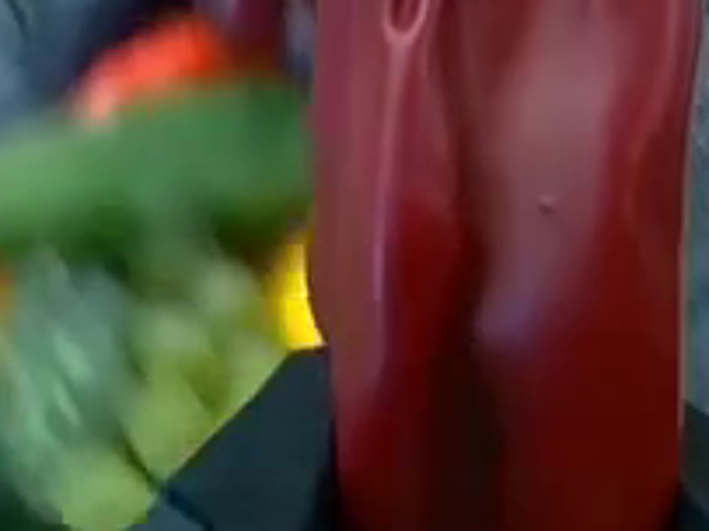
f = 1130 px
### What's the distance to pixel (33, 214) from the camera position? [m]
0.255

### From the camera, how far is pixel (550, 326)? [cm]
7.5

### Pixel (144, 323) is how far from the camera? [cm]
24.1

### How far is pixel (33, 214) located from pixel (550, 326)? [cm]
20.0

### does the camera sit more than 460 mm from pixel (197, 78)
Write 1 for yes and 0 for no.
0

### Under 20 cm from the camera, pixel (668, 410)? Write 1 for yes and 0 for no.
1

